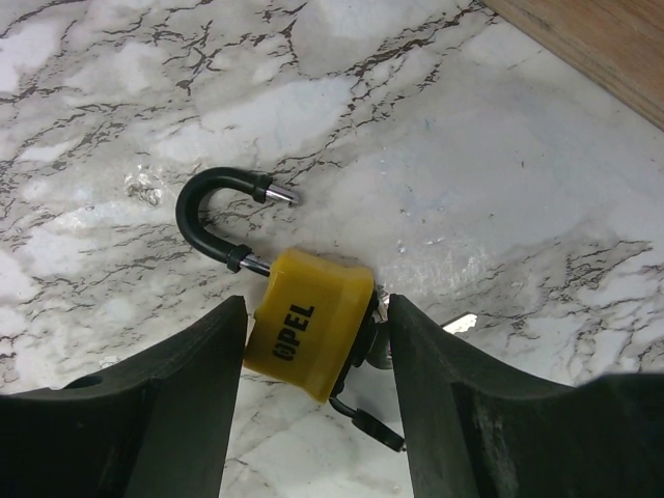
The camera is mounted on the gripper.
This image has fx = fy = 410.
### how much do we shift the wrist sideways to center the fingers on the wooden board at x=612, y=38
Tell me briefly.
10.9 centimeters to the right, roughly.

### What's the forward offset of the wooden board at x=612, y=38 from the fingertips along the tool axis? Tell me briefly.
7.4 centimeters forward.

